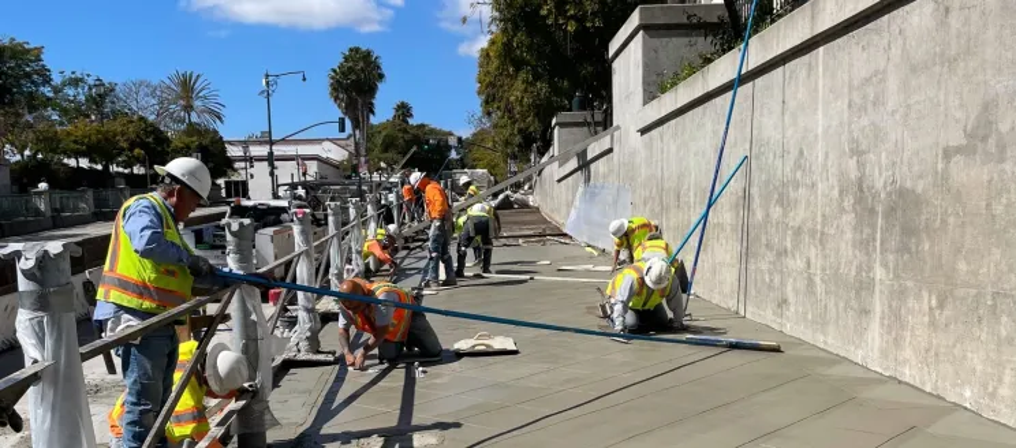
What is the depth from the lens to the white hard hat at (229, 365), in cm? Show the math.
Edges: (224, 342), (224, 395)
Real span across the view ≈ 26.9 cm
Apparent span = 395 - 342 = 53 px
Focal length ≈ 740 px
Depth = focal length * real span / apparent span = 740 * 26.9 / 53 = 375.6 cm
